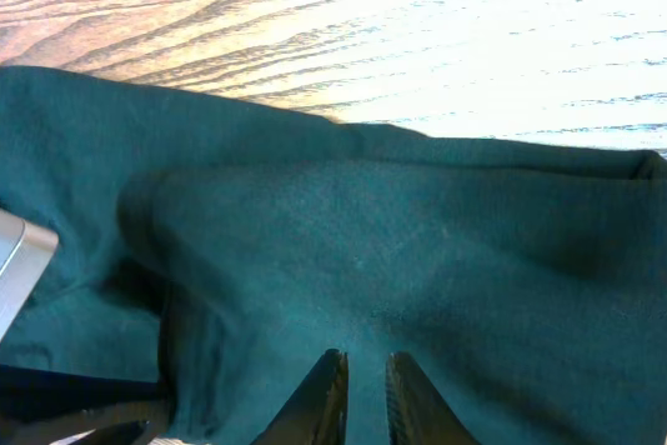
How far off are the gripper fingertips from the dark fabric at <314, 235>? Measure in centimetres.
8.2 centimeters
